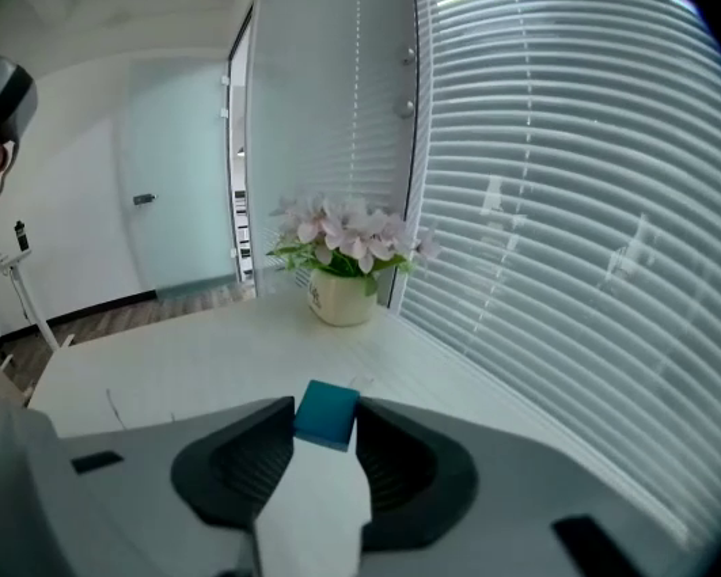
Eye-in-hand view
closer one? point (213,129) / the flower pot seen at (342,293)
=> the flower pot seen at (342,293)
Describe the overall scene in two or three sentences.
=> A gripper with black fingers holds a small teal-blue block over a white table in a bright room. A pale pot of light pink flowers stands at the far end of the table, next to a large set of white horizontal blinds. In the background are frosted glass panels, a white wall and a wood-look floor.
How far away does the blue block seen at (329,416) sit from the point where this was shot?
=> 4 in
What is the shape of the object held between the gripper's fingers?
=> A cube-like block
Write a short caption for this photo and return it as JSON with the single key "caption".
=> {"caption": "A gripper holds a small blue block above a white table with a pot of pale pink flowers beside window blinds."}
